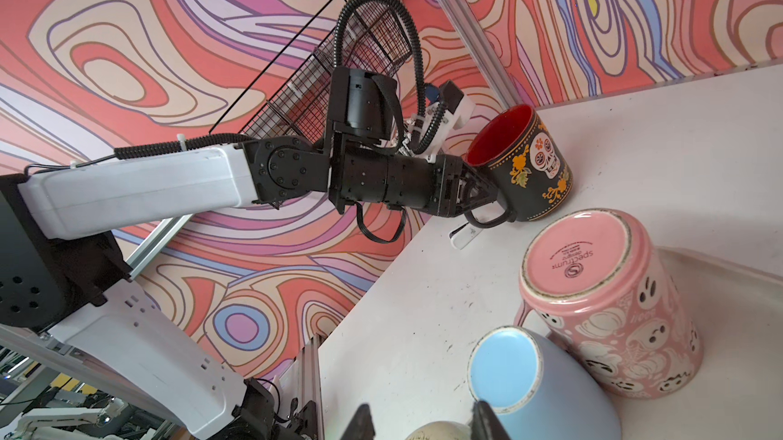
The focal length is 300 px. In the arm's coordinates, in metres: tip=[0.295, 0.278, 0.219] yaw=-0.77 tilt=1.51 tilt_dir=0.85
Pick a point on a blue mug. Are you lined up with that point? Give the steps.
Blue mug: at (542, 407)
Spot straight below the gripper: below the picture
Error right in the picture ≈ 0.009 m
Error up in the picture ≈ 0.054 m
Picture right, in the arm's axes = (cos(yaw), sin(yaw)) = (cos(-0.77), sin(-0.77)) = (0.718, -0.696)
Picture up, in the arm's axes = (-sin(yaw), cos(yaw)) = (0.696, 0.718)
Move = error right · picture right + error up · picture up = 0.009 · (0.718, -0.696) + 0.054 · (0.696, 0.718) = (0.044, 0.033) m
Goal = tip + move = (0.295, 0.278) + (0.044, 0.033) = (0.339, 0.311) m
Distance to move = √(0.044² + 0.033²) = 0.055 m
Lined up (within 0.02 m)? 0.055 ≥ 0.02, so no
